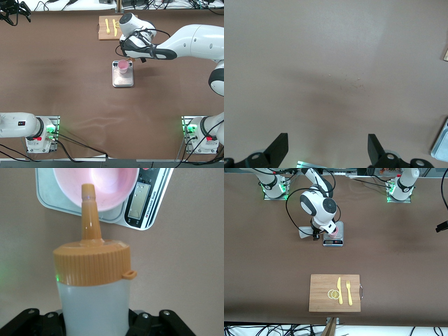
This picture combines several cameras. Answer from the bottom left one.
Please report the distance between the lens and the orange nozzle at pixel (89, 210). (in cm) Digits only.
15.9
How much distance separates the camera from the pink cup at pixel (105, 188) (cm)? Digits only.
19.9
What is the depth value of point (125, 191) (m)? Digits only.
0.149
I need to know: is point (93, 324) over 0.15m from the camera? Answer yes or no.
No
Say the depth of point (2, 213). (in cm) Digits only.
29.0
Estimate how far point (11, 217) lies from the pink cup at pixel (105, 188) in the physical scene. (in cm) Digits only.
22.7
